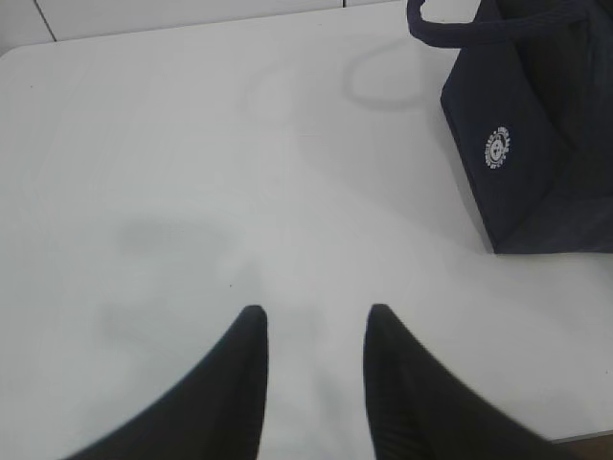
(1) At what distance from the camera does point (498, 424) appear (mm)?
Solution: 70
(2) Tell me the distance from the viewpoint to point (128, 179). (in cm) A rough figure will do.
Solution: 40
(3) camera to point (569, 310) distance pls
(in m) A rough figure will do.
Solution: 0.32
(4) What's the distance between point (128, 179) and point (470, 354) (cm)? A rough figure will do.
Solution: 30
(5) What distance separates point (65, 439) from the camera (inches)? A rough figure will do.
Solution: 11
